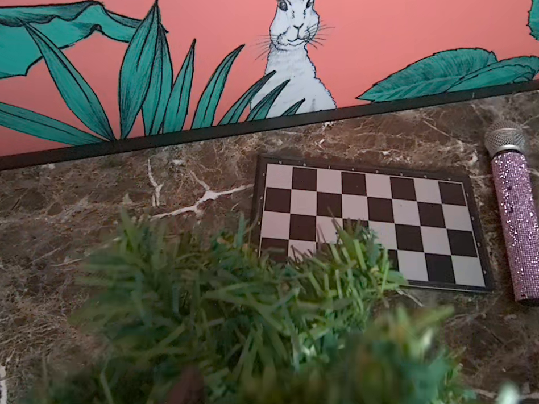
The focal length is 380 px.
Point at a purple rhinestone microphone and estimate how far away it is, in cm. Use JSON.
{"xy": [504, 139], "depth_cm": 53.0}
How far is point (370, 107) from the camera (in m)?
0.616
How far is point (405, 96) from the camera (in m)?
0.645
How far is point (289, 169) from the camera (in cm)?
49.5
